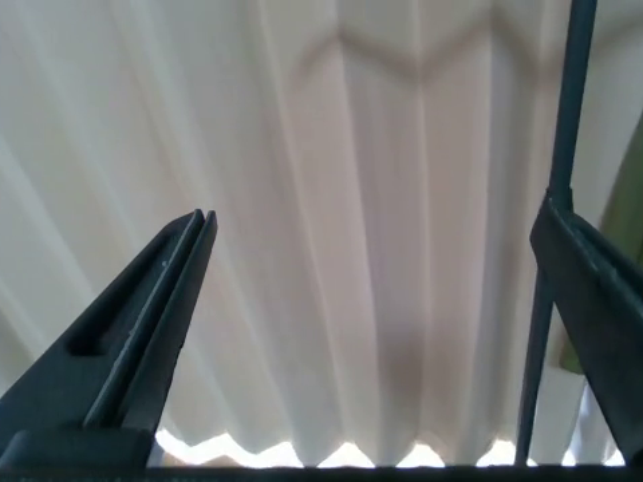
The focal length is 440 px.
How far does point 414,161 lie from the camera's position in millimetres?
658

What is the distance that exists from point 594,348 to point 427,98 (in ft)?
1.791

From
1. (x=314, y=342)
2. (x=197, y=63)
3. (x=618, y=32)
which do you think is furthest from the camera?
(x=314, y=342)

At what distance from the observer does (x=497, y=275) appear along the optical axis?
0.728 m

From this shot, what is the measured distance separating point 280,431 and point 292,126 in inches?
32.97

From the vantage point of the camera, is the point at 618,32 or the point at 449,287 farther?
the point at 449,287

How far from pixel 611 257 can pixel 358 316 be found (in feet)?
2.344

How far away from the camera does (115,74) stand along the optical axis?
2.156ft

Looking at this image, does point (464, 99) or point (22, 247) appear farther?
point (22, 247)

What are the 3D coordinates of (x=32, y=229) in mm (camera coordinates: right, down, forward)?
(-558, -22, 865)

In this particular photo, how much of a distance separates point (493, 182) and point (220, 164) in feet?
1.351

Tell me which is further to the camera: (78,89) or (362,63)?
(78,89)

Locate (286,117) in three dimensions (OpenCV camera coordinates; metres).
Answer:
(-0.055, -0.184, 0.659)

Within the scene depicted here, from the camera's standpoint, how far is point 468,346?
818mm

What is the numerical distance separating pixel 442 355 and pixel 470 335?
111 millimetres

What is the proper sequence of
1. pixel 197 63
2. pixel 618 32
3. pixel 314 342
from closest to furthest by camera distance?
1. pixel 618 32
2. pixel 197 63
3. pixel 314 342

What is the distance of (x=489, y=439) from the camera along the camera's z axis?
3.310 ft

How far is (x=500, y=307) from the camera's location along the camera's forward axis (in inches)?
30.43

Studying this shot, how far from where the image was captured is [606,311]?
110 mm

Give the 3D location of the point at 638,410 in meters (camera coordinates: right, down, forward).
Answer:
(0.073, 0.039, 0.099)

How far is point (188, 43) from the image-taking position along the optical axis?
1.982 ft

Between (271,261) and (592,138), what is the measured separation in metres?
0.542

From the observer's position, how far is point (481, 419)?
94.6cm
